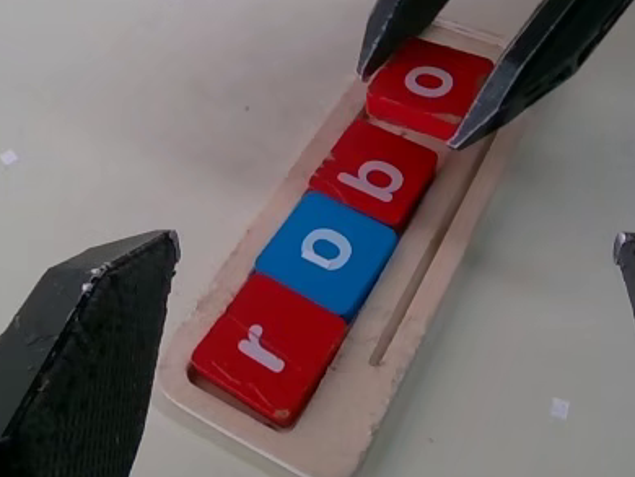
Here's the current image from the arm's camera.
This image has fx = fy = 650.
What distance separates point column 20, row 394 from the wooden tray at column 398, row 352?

Approx. 4.8 inches.

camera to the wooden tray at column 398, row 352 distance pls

Approx. 6.8 inches.

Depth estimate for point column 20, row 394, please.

Approx. 2.4 inches.

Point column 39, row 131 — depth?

Approx. 8.7 inches.

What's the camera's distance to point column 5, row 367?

Approx. 2.6 inches.

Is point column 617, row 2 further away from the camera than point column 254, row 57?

Nope.

